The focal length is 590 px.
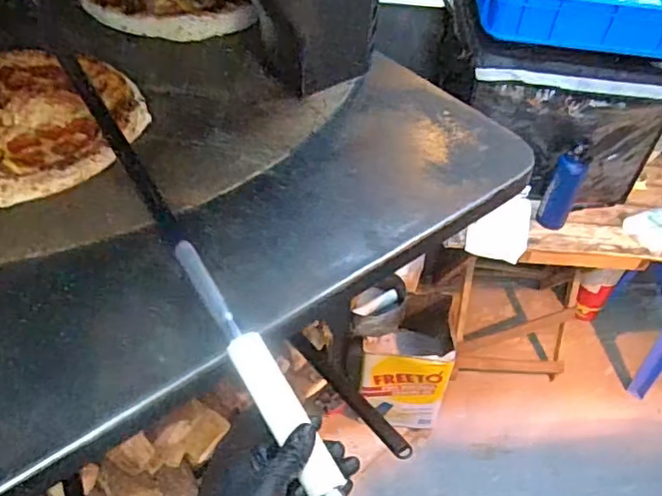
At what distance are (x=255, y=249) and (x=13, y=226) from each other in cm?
25.7

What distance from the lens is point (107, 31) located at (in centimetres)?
94.5

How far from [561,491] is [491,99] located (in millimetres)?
1093

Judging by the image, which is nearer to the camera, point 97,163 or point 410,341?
point 97,163

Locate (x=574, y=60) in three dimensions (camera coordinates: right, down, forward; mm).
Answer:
(505, -385, 1206)

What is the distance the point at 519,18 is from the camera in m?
1.135

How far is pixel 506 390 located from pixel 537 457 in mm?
214

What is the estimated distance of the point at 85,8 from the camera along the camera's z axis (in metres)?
0.957

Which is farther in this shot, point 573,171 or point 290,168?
point 573,171

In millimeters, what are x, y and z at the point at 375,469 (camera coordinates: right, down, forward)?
(131, 630, 1623)

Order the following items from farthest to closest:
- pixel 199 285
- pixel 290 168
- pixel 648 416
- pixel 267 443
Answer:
pixel 648 416 → pixel 290 168 → pixel 199 285 → pixel 267 443

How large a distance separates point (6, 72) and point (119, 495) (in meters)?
0.679

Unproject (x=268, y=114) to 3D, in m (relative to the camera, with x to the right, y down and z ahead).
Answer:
(-0.080, -0.177, 0.833)

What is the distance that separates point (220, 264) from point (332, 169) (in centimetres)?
20.3

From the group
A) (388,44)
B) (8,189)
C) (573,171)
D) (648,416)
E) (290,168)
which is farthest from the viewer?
(648,416)

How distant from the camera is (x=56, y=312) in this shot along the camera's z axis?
0.583 m

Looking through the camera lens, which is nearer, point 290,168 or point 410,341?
point 290,168

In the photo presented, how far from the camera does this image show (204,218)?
2.172 feet

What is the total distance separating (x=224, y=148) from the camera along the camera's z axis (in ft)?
2.524

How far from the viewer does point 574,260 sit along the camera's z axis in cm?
134.2

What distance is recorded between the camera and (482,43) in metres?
1.221

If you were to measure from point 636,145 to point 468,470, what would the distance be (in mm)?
961

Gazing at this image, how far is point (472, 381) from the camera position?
5.665 ft
